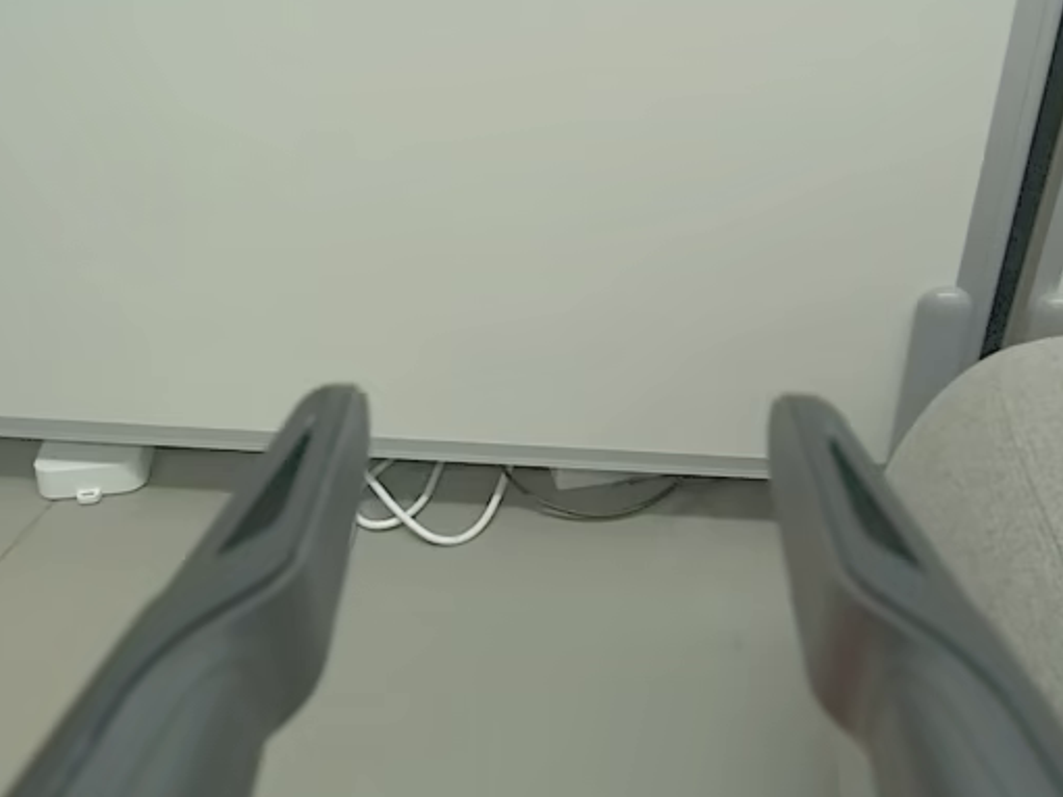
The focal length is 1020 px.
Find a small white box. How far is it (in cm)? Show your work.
Pixel: (80, 473)
Endpoints: (33, 469), (145, 476)
Size in pixels = sqrt((145 - 33)**2 + (476 - 469)**2) = 112 px
Physical size ~ 9.7 cm
Depth = focal length * physical size / size in pixels = 1020 * 9.7 / 112 = 88.3 cm
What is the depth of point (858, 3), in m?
0.65
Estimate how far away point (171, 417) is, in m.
0.86
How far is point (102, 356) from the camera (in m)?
0.84
